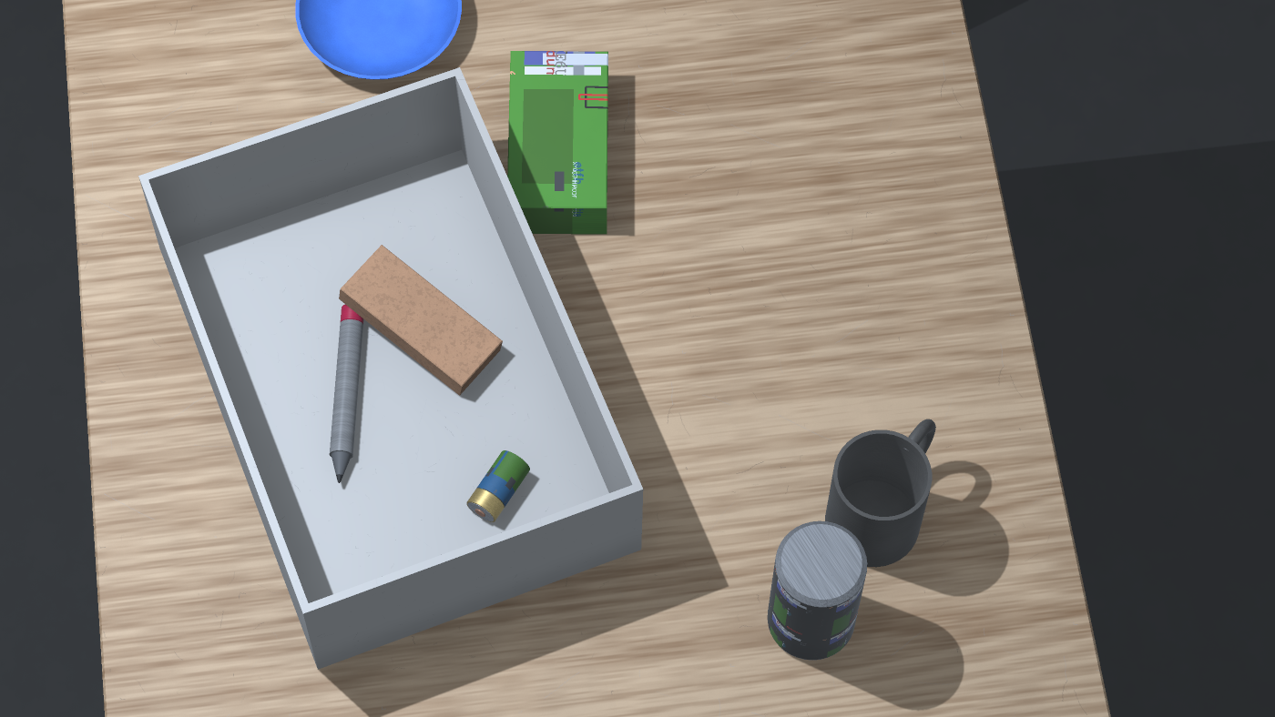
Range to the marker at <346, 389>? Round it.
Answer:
Roughly 2.3 m
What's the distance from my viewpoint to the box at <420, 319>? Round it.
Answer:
Roughly 2.3 m
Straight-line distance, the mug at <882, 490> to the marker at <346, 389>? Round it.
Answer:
Roughly 0.4 m
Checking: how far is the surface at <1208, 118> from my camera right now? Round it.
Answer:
Roughly 3.2 m
